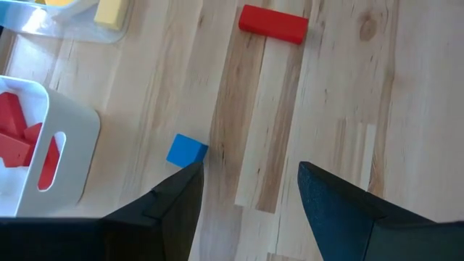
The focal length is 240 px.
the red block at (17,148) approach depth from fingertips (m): 0.14
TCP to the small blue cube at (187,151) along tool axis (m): 0.12
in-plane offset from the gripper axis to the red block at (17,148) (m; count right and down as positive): [-0.25, 0.05]
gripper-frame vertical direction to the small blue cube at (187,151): down
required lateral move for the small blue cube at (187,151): left
